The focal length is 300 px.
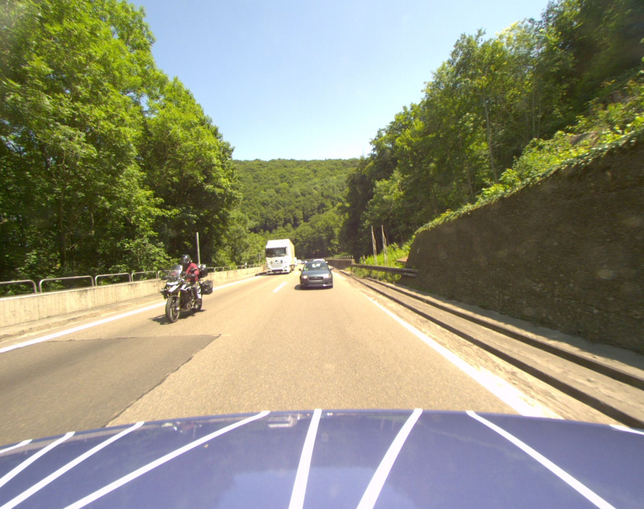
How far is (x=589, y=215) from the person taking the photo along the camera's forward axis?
482cm

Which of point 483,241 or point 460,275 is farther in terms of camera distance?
point 460,275

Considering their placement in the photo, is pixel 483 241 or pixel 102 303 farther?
pixel 102 303

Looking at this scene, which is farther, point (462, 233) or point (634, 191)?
point (462, 233)

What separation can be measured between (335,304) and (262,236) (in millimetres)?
65173

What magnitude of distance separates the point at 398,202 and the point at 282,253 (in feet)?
96.5

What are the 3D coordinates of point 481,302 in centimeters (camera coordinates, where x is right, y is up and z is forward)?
(373, -113, 700)

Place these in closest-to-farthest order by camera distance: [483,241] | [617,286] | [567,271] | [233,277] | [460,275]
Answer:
1. [617,286]
2. [567,271]
3. [483,241]
4. [460,275]
5. [233,277]

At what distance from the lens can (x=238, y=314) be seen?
916cm

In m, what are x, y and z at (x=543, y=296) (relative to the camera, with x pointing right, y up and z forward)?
(3.85, -0.74, 5.20)

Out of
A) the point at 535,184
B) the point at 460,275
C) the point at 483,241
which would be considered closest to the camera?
the point at 535,184

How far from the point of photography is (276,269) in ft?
107

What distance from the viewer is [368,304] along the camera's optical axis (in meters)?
10.3

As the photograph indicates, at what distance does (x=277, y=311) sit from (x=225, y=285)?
1321 cm

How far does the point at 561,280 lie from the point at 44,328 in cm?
1158

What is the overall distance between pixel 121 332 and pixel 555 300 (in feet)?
30.6

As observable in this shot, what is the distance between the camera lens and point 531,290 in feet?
18.3

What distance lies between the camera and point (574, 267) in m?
4.80

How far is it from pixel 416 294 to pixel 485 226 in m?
3.84

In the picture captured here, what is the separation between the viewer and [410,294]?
11.0m

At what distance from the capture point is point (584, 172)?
16.9 ft

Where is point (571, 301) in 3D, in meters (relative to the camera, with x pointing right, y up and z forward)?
(3.92, -0.74, 4.70)

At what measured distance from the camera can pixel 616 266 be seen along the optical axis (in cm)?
414
